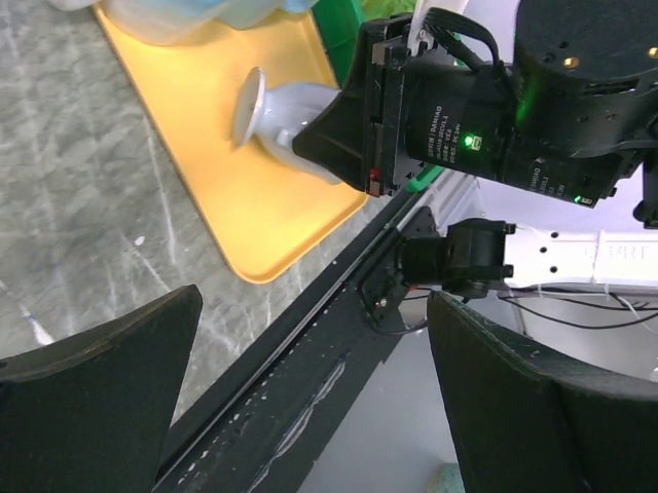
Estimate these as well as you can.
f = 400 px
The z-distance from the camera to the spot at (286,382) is 15.6 inches.
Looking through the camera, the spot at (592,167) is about 7.3 inches away.
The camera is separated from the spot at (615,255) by 14.9 inches.
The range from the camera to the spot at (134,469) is 4.0 inches.
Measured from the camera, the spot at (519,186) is 8.5 inches away.
